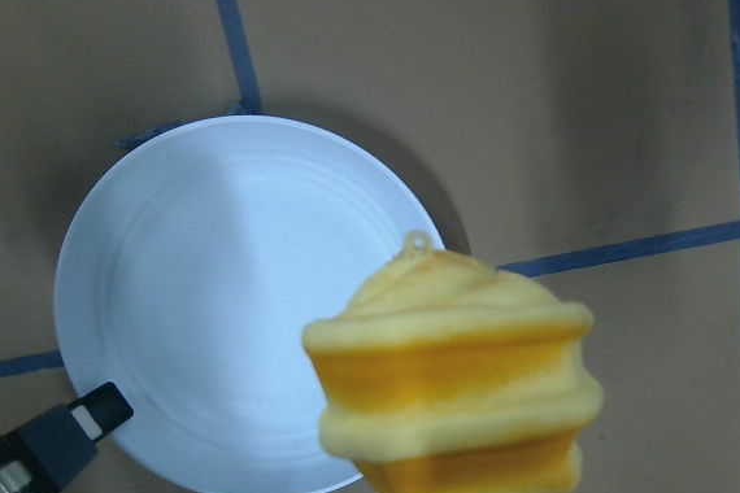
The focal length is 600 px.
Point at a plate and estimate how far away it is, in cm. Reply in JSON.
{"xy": [235, 230], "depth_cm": 32.2}
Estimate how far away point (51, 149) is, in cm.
31.5
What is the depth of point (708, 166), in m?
0.310
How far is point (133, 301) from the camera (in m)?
0.326
